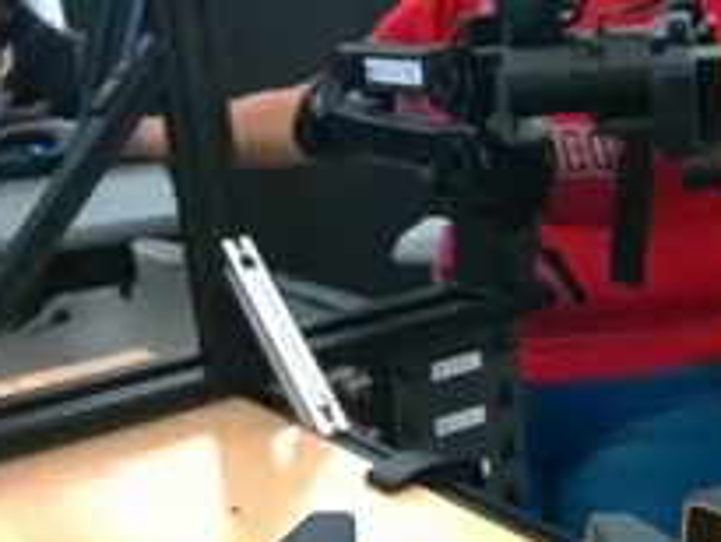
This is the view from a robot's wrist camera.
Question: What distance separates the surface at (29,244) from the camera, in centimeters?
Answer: Close to 69.2 centimeters.

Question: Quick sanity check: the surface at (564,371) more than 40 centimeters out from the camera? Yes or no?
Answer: yes

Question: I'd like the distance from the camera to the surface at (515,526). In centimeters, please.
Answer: Somewhere near 53.5 centimeters.

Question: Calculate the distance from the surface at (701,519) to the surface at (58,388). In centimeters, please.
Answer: Roughly 47.3 centimeters in a straight line.

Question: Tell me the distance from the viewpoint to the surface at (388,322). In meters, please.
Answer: That's 0.842 meters.

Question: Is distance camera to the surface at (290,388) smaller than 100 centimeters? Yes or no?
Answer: yes

